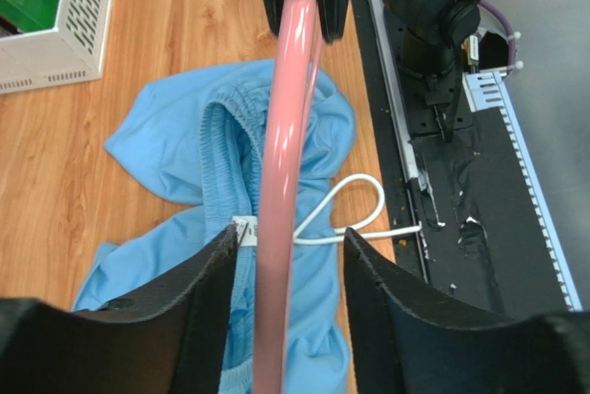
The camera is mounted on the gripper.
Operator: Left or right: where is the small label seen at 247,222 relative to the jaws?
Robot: Looks like left.
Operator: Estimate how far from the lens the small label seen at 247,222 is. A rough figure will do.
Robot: 0.36 m or so.
